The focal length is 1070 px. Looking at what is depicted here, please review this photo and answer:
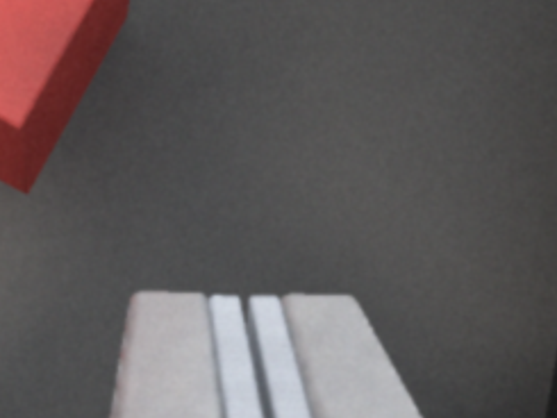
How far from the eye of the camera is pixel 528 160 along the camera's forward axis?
0.218 m

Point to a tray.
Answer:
(214,146)

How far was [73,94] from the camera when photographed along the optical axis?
19.2 cm

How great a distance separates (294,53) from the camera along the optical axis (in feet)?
0.703

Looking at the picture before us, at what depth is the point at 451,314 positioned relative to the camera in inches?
8.18
